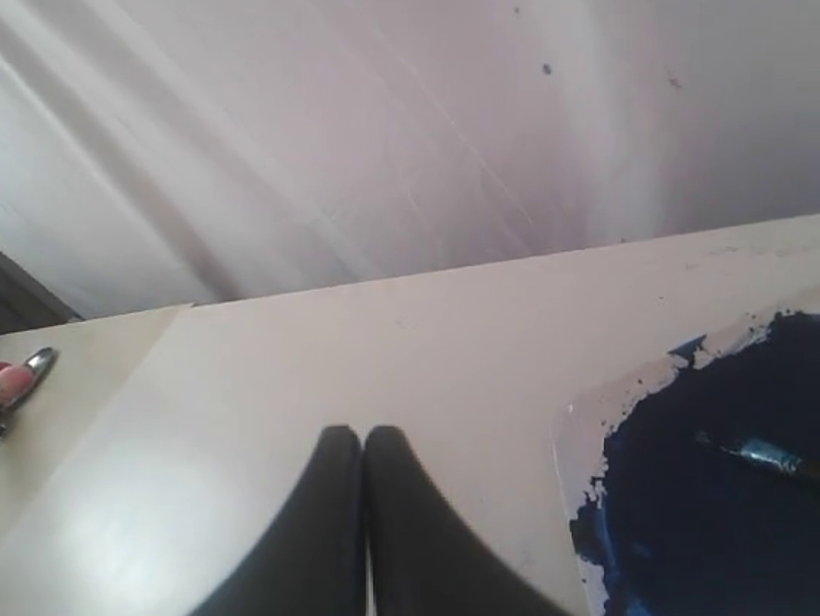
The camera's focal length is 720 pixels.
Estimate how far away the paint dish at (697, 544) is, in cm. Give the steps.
True size ≈ 14.9 cm
Edge pixels: (562, 483), (800, 483)
Size in the image = 800 - 562 = 238 px
Depth = focal length × true size / size in the image = 720 × 14.9 / 238 = 45.1 cm
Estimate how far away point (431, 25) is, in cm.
73.3
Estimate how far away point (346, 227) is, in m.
1.111
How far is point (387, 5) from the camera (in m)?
0.741
